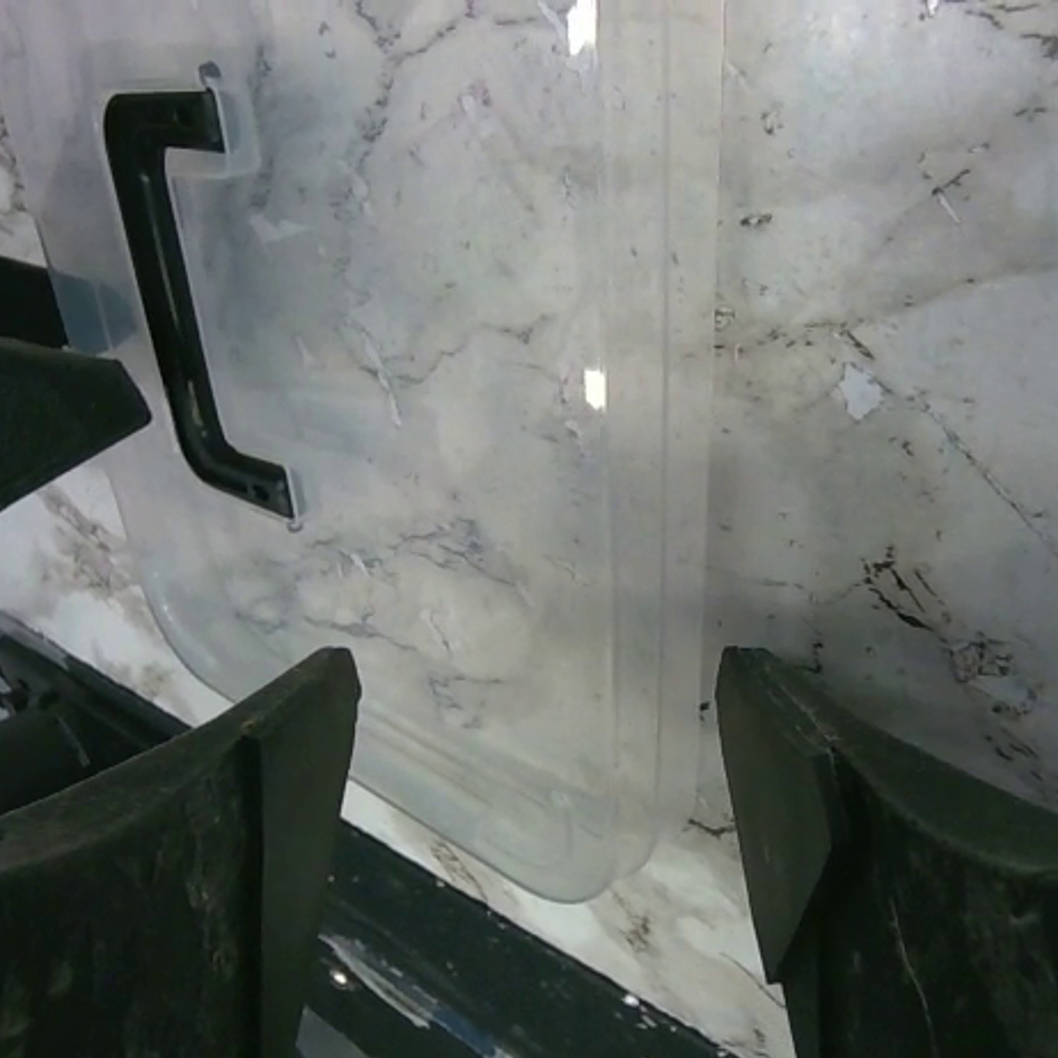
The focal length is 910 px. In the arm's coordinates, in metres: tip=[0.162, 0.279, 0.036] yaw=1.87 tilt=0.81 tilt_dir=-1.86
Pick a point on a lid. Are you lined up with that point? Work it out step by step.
Lid: at (383, 253)
Where the gripper would land if lowered vertically: (623, 611)
Error right in the image ≈ -0.055 m
Error up in the image ≈ 0.058 m
Image right, in the arm's axes = (cos(yaw), sin(yaw)) = (cos(1.87), sin(1.87)) = (-0.295, 0.956)
Image up, in the arm's axes = (-sin(yaw), cos(yaw)) = (-0.956, -0.295)
Move = error right * image right + error up * image up = -0.055 * (-0.295, 0.956) + 0.058 * (-0.956, -0.295) = (-0.039, -0.070) m
Target = tip + move = (0.162, 0.279) + (-0.039, -0.070) = (0.123, 0.209) m
Distance to move = sqrt((-0.039)^2 + (-0.070)^2) = 0.080 m
Lined up (within 0.02 m)? 0.080 >= 0.02, so no
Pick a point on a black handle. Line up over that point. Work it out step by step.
Black handle: at (145, 124)
Where the gripper would land if lowered vertically: (623, 611)
Error right in the image ≈ -0.093 m
Error up in the image ≈ 0.080 m
Image right, in the arm's axes = (cos(yaw), sin(yaw)) = (cos(1.87), sin(1.87)) = (-0.295, 0.956)
Image up, in the arm's axes = (-sin(yaw), cos(yaw)) = (-0.956, -0.295)
Move = error right * image right + error up * image up = -0.093 * (-0.295, 0.956) + 0.080 * (-0.956, -0.295) = (-0.049, -0.113) m
Target = tip + move = (0.162, 0.279) + (-0.049, -0.113) = (0.113, 0.166) m
Distance to move = sqrt((-0.049)^2 + (-0.113)^2) = 0.123 m
Lined up before the move (within 0.02 m)? 0.123 >= 0.02, so no
